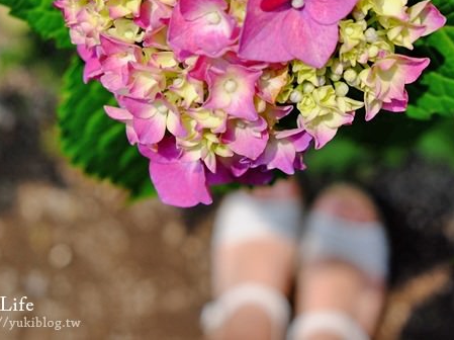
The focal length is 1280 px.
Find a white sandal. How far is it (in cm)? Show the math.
Location: (244, 299)
Opposite edges: (201, 310), (288, 305)
Apparent span = √((288 − 201)² + (310 − 305)²) = 87 px
True span ≈ 7.3 cm
Depth = focal length × true span / apparent span = 1280 × 7.3 / 87 = 107.4 cm
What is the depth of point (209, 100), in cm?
47.0
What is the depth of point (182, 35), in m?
0.465
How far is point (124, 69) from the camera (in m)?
0.484
